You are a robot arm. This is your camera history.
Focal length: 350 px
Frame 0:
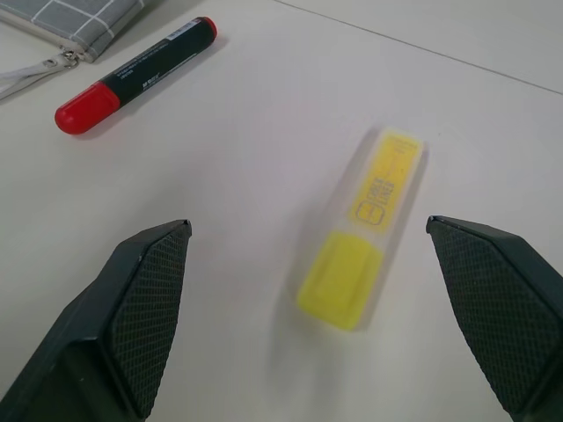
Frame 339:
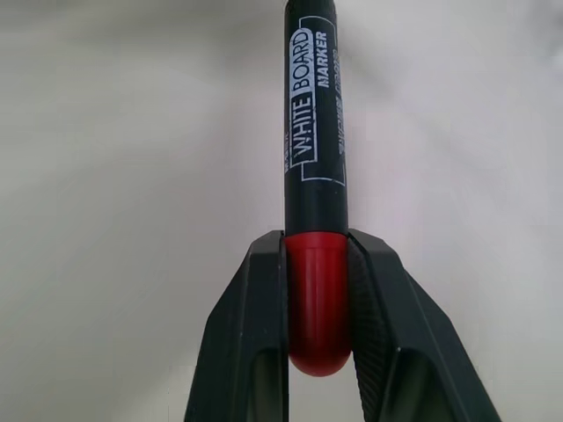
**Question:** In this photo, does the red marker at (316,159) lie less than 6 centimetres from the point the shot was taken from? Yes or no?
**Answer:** no

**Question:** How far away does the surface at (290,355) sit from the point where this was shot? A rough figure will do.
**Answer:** about 8 centimetres

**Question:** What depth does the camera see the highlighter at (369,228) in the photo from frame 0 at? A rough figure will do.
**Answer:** about 17 centimetres

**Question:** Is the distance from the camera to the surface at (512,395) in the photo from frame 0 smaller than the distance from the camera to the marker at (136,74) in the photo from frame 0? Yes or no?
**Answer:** yes

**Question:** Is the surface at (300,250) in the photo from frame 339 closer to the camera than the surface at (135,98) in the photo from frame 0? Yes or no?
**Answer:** yes

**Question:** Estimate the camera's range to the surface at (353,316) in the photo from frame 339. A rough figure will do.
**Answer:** about 8 centimetres

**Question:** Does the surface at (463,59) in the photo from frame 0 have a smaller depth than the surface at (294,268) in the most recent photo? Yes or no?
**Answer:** no

